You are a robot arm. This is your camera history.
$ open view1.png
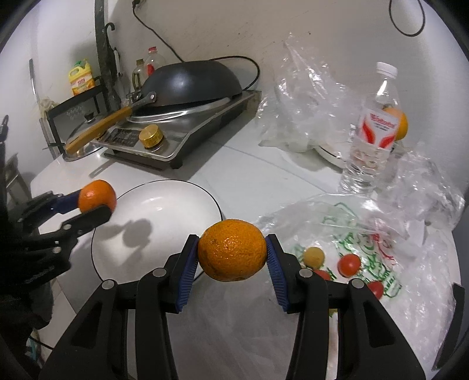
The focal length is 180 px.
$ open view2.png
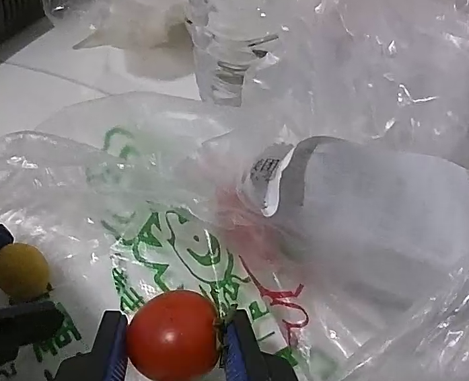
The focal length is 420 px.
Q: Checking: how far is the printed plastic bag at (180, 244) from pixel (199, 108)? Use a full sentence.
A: Taking depth into account, the printed plastic bag at (180, 244) and pixel (199, 108) are 5.6cm apart.
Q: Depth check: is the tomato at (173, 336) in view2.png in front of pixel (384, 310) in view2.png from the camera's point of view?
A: yes
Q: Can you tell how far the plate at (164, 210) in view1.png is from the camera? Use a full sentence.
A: The plate at (164, 210) in view1.png has a depth from the camera of 24.8cm.
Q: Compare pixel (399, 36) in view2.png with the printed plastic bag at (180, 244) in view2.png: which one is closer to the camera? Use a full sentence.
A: Looking at pixel (399, 36) in view2.png and the printed plastic bag at (180, 244) in view2.png, the camera sits closer to pixel (399, 36) in view2.png.
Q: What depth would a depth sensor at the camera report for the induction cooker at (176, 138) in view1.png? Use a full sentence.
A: The estimated depth of the induction cooker at (176, 138) in view1.png from the camera is 27.4cm.
